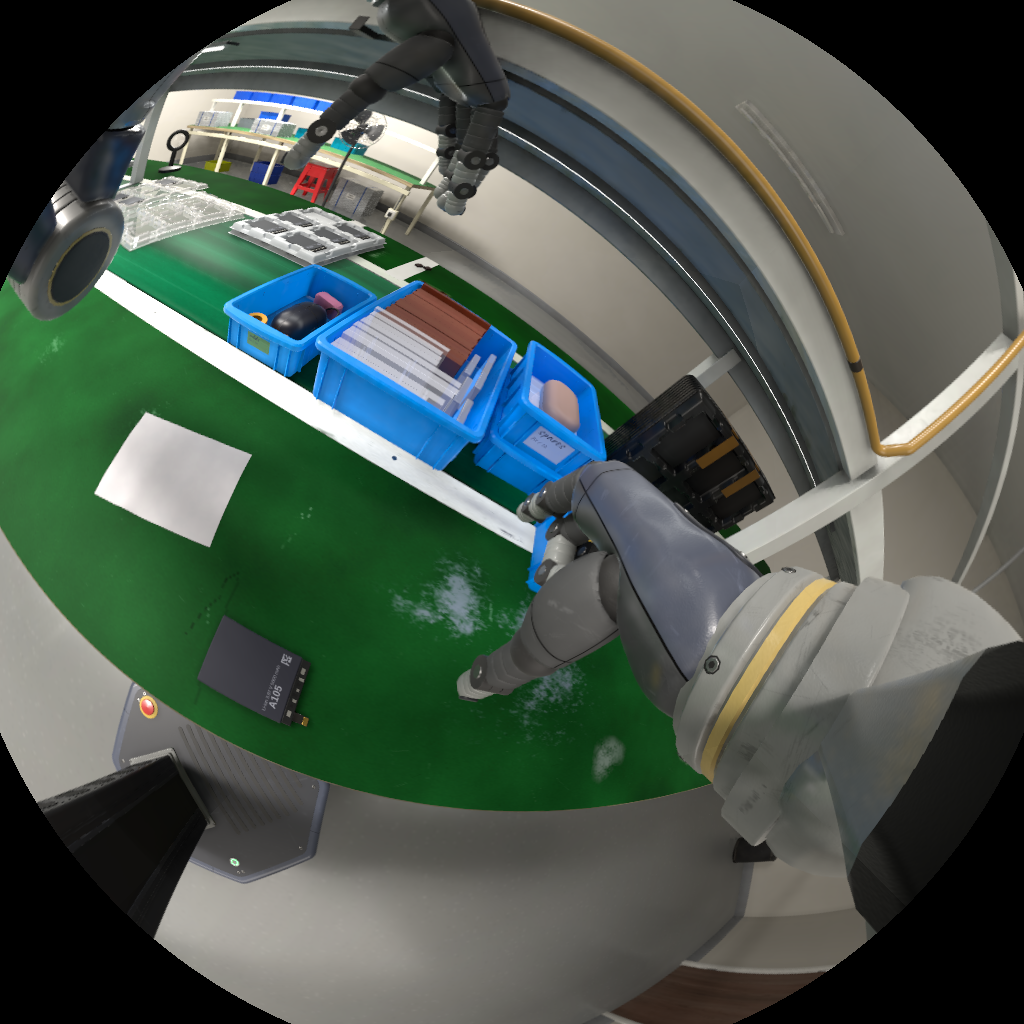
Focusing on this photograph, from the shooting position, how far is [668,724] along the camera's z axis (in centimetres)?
43.6

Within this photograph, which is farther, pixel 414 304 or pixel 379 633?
pixel 414 304

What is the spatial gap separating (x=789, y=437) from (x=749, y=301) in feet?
2.280

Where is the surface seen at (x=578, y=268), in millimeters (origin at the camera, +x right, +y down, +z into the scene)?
(791, -2898, 3218)

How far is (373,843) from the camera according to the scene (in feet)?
1.859

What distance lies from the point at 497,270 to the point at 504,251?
267mm

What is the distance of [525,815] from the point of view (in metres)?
0.861

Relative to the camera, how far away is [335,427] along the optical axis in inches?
13.52

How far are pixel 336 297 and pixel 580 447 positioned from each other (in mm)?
447

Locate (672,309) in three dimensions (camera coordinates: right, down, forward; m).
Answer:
(2.014, -2.541, 3.352)

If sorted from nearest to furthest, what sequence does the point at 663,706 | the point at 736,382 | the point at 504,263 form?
the point at 663,706
the point at 736,382
the point at 504,263

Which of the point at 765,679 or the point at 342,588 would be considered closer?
the point at 765,679

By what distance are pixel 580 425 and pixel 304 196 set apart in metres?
4.392

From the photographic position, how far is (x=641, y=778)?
1.150 feet

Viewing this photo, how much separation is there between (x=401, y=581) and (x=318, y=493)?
0.122 metres

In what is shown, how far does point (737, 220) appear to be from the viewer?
0.441ft

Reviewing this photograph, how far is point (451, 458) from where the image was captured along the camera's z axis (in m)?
0.391

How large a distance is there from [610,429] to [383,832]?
1323 millimetres

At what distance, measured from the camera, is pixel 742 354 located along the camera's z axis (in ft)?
1.837

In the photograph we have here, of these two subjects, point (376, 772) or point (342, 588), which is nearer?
point (376, 772)

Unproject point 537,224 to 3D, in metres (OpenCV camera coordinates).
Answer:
(0.293, -3.305, 2.864)

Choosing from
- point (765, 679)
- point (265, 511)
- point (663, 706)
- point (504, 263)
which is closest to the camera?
point (765, 679)

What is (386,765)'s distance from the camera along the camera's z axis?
8.38 inches
